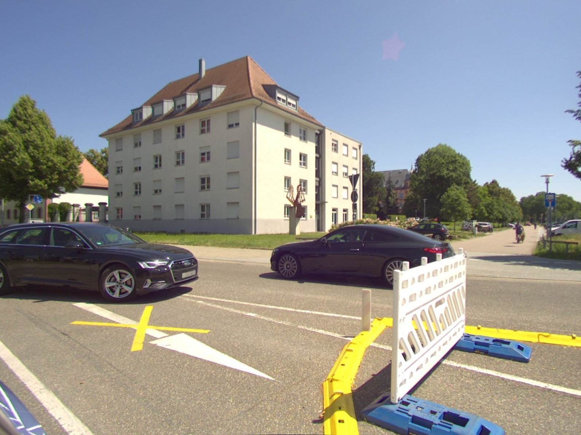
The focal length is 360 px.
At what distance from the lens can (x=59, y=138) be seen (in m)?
30.3

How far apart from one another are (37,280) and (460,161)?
84323 mm

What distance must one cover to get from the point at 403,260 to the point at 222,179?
27.5 metres

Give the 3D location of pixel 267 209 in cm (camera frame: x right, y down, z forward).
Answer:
(-209, -69, 3278)

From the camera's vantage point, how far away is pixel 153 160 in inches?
1562

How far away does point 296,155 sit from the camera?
3680 cm

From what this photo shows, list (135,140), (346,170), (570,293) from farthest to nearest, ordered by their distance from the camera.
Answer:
(346,170)
(135,140)
(570,293)

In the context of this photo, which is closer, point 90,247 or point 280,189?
point 90,247

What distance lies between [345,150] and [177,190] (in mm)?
21366

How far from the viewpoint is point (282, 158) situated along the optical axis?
34825 millimetres

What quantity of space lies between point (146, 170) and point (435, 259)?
3842 centimetres

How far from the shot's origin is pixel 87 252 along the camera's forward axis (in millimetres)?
6601

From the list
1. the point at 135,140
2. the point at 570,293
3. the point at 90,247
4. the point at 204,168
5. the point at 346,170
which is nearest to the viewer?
the point at 90,247

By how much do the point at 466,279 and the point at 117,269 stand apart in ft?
21.7

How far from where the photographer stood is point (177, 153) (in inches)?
1473

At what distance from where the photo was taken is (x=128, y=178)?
42367mm

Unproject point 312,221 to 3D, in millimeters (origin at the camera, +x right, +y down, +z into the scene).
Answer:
(2418, 395, 39282)

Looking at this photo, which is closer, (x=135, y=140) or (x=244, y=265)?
(x=244, y=265)

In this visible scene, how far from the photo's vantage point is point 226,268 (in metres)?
12.0

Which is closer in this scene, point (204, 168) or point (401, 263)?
point (401, 263)

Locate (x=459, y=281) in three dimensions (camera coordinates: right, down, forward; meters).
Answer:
(3.40, 1.25, 7.28)

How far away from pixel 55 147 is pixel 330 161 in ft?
89.4

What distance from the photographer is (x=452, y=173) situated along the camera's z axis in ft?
249
